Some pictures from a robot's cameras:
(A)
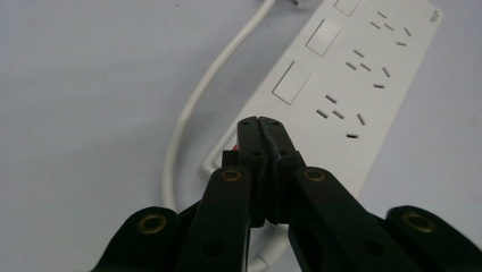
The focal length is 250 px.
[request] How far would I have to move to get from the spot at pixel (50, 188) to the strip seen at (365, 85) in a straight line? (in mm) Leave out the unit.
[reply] 204
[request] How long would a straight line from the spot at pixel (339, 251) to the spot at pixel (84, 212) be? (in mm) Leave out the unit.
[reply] 140
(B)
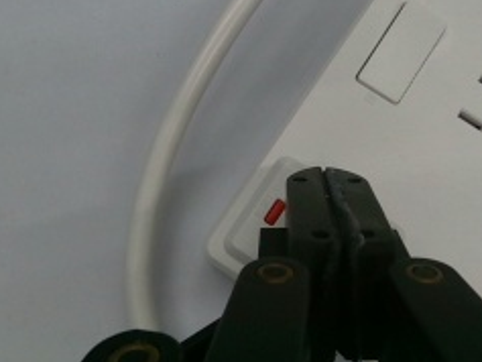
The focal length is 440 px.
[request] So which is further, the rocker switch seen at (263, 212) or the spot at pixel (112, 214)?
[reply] spot at pixel (112, 214)
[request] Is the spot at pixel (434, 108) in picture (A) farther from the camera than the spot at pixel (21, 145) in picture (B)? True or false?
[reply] True
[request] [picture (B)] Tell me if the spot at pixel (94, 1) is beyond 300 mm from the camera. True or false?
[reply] False
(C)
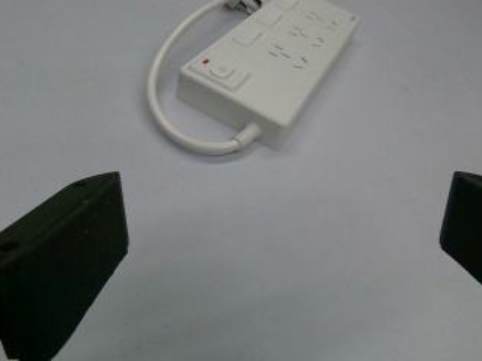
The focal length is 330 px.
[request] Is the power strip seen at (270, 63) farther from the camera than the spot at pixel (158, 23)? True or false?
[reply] False
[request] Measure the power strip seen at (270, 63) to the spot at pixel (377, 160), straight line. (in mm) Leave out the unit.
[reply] 112
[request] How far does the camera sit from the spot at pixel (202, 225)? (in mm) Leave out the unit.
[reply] 186
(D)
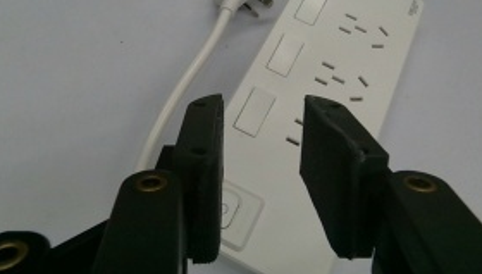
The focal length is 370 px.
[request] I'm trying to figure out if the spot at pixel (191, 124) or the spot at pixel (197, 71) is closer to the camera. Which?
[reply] spot at pixel (191, 124)
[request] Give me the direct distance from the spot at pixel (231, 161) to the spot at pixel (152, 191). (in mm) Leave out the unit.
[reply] 130
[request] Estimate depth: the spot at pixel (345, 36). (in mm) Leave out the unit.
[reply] 241
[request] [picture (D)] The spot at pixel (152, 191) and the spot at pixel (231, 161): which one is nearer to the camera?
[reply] spot at pixel (152, 191)
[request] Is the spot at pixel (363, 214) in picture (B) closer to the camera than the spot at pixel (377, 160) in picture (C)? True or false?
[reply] True
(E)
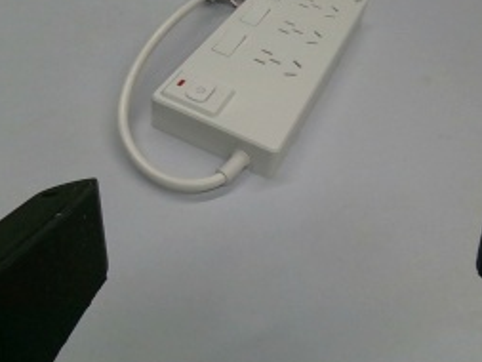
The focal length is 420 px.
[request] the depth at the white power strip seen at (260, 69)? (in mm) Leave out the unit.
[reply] 283
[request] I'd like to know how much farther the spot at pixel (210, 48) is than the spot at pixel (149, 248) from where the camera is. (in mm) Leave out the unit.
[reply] 71
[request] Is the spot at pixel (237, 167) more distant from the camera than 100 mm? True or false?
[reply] True
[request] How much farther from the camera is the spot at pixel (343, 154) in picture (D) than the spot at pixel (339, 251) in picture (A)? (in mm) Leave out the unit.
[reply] 33
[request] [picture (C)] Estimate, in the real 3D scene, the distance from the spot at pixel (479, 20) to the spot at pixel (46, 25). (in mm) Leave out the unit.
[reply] 596
